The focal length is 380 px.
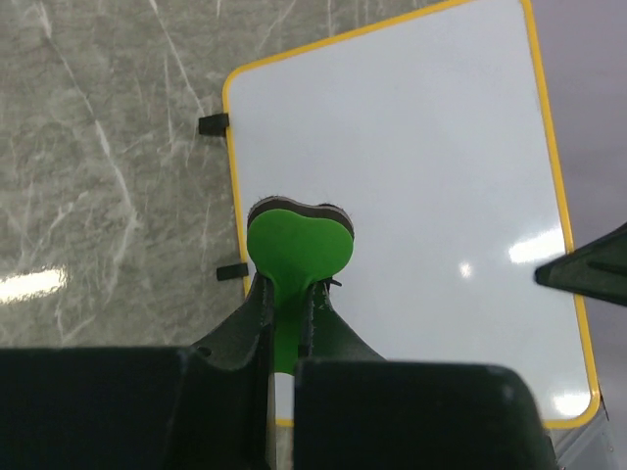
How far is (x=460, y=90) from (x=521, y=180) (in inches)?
3.83

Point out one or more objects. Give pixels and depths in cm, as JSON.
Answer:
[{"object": "green eraser", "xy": [299, 244], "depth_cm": 12.7}]

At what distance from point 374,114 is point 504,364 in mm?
247

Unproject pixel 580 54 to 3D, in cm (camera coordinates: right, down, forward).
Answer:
(43.1, -29.4, 60.8)

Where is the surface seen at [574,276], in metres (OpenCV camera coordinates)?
(0.194, 0.029, 0.281)

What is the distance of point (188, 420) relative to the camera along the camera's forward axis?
0.04m

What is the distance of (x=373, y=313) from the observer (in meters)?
0.34

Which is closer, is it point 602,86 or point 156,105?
point 156,105

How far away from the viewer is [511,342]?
0.32 metres

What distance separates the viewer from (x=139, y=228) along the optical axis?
35.0 cm

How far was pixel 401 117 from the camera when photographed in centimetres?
35.2

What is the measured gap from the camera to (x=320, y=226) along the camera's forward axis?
4.95 inches

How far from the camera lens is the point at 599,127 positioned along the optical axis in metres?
0.61

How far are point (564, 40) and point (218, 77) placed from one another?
57.7cm

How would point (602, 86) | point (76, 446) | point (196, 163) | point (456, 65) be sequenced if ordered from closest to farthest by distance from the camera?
1. point (76, 446)
2. point (456, 65)
3. point (196, 163)
4. point (602, 86)

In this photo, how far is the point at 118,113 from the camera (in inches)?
13.86

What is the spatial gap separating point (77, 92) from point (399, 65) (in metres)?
0.29

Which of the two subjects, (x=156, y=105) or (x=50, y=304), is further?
(x=156, y=105)
